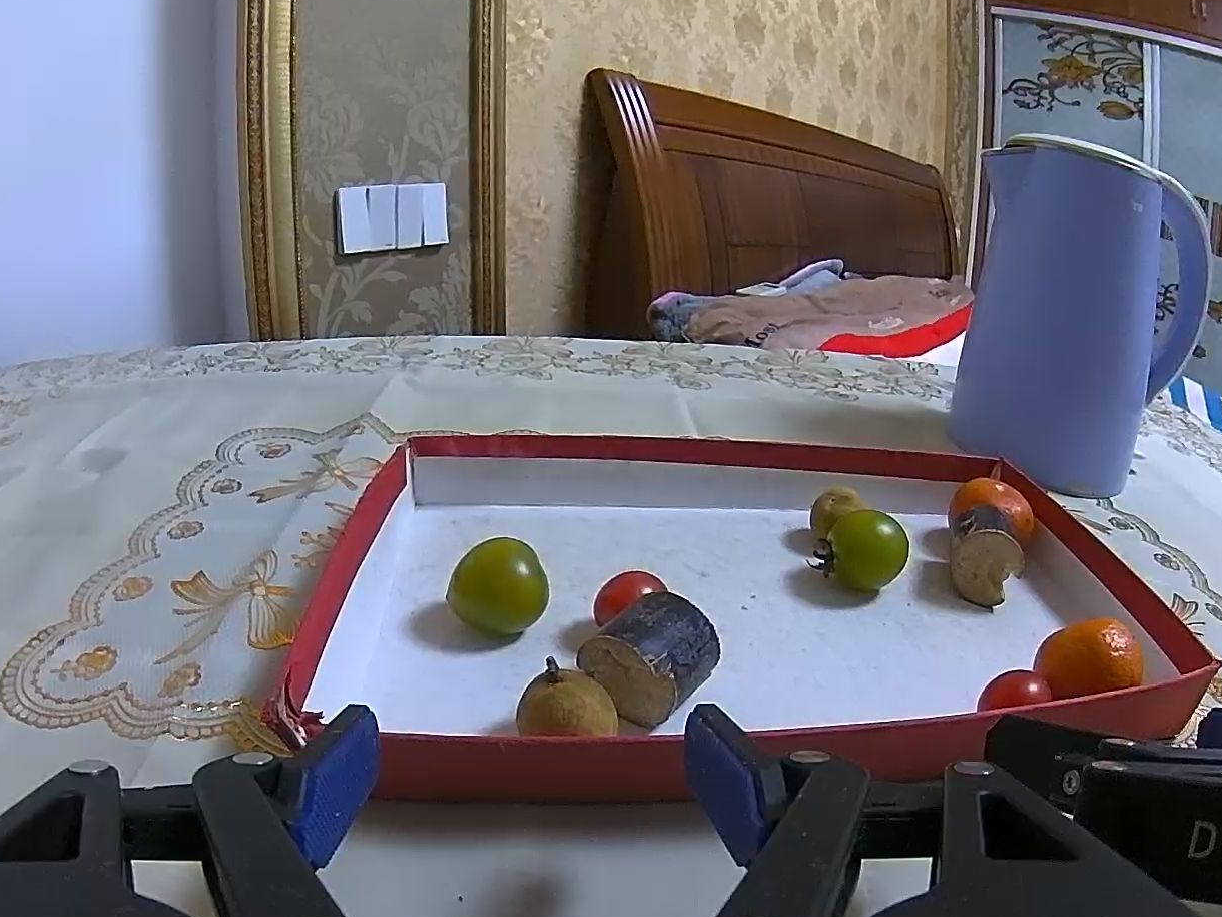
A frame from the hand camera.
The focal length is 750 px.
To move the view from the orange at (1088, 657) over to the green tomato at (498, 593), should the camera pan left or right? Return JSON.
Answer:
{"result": "left"}
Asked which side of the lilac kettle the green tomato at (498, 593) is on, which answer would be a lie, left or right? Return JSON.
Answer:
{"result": "right"}
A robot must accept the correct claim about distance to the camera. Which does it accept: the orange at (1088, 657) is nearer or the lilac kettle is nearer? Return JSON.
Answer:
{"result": "the orange is nearer"}
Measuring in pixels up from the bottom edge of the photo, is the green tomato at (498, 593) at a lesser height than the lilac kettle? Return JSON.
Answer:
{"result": "yes"}
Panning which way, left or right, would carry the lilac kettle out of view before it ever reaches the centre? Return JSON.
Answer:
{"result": "left"}
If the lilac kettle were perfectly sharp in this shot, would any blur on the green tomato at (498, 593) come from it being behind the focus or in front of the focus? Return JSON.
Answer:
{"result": "in front of the focus"}
